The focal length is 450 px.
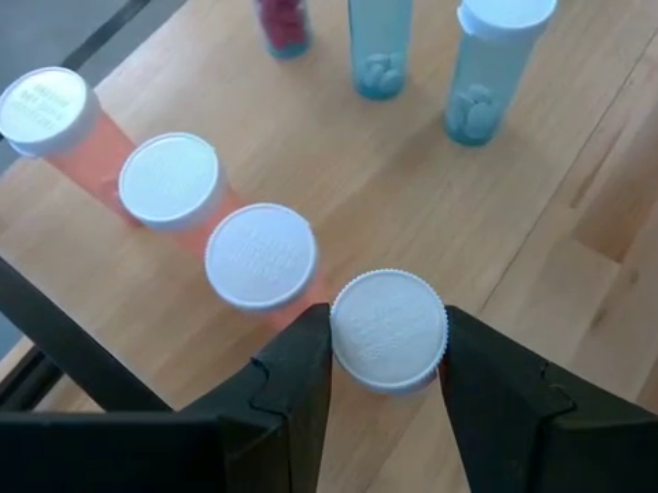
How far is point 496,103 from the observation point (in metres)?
0.156

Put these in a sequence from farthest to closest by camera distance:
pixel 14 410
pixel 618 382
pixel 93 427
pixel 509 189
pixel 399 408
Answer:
pixel 14 410 > pixel 618 382 > pixel 509 189 > pixel 399 408 > pixel 93 427

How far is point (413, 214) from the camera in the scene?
6.56 inches

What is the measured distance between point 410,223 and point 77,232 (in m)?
0.132

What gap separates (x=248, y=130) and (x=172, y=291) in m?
0.073

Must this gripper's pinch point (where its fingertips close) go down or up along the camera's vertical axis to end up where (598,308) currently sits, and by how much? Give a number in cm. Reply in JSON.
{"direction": "down", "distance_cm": 2.1}

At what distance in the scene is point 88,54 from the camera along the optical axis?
5.041 ft

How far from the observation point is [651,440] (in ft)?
0.133

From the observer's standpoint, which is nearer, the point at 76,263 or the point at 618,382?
the point at 76,263

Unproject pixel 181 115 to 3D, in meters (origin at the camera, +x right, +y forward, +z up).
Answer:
(-0.064, 0.196, 0.057)

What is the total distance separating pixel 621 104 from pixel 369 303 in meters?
0.348

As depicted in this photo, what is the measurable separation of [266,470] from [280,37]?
183 millimetres

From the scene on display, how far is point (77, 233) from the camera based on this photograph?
0.593 ft

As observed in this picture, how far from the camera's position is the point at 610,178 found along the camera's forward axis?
1.035 ft

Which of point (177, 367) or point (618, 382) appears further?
point (618, 382)

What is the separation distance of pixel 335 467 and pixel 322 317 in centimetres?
7.2

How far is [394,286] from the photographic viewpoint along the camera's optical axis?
0.323ft

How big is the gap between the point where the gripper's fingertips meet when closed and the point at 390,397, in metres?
0.048

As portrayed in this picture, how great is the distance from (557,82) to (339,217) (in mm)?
109

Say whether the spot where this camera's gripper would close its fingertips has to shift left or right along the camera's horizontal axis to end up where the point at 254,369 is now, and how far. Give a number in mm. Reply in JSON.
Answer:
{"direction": "left", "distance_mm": 28}

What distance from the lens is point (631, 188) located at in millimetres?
311

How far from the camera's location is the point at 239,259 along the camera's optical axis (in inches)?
4.10

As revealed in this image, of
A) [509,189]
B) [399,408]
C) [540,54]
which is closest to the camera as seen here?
[399,408]

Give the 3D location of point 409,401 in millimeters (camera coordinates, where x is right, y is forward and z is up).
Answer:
(26, 143, -51)

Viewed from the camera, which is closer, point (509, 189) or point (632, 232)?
point (509, 189)

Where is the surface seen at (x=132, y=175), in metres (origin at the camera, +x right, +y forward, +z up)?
(-0.050, 0.115, 0.018)

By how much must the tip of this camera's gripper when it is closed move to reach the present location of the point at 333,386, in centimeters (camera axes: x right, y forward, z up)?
(-1.4, 4.1, -2.8)
